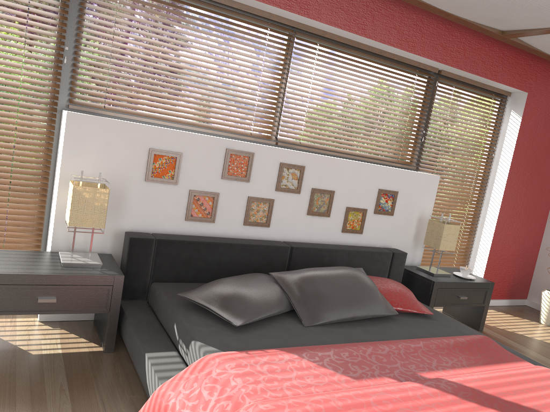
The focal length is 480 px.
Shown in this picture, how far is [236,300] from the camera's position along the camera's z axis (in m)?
2.42

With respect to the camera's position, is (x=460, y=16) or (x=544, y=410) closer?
(x=544, y=410)

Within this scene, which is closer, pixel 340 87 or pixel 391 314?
pixel 391 314

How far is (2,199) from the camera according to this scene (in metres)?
2.77

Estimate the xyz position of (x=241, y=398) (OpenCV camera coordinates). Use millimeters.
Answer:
(-117, 681, 1685)

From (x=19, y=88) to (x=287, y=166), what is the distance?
1700mm

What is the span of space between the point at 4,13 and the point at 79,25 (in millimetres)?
384

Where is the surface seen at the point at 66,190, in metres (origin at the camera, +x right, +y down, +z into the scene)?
(-1.16, -0.09, 2.66)

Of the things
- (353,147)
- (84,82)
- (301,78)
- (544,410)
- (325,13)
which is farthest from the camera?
(353,147)

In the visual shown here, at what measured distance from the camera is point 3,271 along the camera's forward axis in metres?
2.22

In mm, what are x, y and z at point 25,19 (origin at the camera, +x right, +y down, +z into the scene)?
(-1411, -1059, 2695)

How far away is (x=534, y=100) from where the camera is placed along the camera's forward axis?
4520mm

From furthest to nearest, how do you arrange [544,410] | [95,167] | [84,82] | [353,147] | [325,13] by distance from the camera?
1. [353,147]
2. [325,13]
3. [84,82]
4. [95,167]
5. [544,410]

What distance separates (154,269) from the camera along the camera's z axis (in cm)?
279

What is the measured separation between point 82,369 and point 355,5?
2909 mm

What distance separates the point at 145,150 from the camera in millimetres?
2819

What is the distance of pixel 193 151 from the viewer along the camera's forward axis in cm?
296

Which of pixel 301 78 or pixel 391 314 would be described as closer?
pixel 391 314

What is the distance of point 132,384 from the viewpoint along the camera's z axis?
2.24 m

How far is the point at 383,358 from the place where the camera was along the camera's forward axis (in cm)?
221

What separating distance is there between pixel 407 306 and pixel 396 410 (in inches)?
53.1

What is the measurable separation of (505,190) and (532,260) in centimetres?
97

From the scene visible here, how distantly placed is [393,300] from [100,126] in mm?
2049
